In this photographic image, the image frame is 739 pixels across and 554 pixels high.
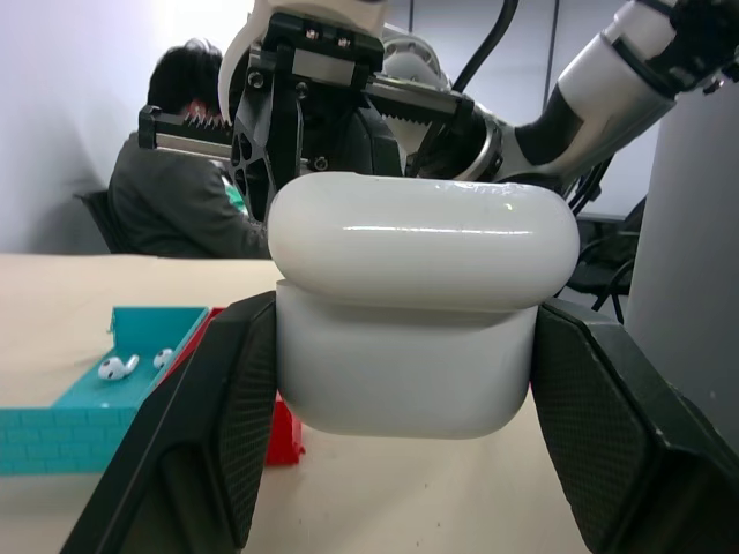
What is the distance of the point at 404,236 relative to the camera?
0.073 metres

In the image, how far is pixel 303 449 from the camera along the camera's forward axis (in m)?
0.252

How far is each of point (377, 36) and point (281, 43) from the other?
3.3 cm

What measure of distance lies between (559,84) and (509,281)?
0.276 meters

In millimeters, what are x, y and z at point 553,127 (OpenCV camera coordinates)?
(122, -101, 295)

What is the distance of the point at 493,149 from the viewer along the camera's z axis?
29.4cm

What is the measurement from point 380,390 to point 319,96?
4.14 inches

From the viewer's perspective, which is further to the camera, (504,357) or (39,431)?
(39,431)

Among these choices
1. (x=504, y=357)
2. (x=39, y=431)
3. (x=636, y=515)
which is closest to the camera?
(x=636, y=515)

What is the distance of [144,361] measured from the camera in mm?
365

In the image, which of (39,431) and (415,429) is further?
(39,431)

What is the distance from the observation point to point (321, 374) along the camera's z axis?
0.084 m

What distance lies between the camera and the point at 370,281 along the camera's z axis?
0.242 feet

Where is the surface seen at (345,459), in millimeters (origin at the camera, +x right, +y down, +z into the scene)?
(-12, 102, 256)

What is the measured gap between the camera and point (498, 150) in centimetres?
30.1

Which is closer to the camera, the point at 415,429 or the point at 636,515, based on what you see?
the point at 636,515

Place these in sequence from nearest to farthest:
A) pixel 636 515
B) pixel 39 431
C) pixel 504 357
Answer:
1. pixel 636 515
2. pixel 504 357
3. pixel 39 431

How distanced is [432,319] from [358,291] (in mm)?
15

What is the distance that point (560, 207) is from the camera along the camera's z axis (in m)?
0.080

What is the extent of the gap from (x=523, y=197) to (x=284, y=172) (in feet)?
0.270

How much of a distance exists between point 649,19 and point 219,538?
31.6cm

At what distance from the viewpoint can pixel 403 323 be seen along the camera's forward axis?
8.1 cm

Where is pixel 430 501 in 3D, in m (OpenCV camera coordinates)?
(0.032, 0.112, 0.229)
